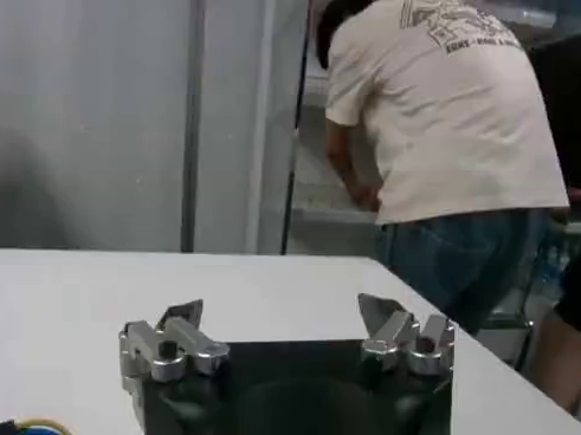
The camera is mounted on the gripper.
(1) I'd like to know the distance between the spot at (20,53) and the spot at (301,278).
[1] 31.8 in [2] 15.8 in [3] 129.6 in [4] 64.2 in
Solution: [4] 64.2 in
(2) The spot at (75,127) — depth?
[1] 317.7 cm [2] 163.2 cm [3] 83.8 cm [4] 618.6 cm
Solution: [2] 163.2 cm
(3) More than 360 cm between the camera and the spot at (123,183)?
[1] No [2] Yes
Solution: [1] No
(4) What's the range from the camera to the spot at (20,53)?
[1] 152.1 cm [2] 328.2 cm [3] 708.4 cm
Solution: [1] 152.1 cm
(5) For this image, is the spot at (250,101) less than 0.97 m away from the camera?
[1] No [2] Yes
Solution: [1] No
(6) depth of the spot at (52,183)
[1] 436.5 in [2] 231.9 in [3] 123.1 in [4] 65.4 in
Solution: [4] 65.4 in
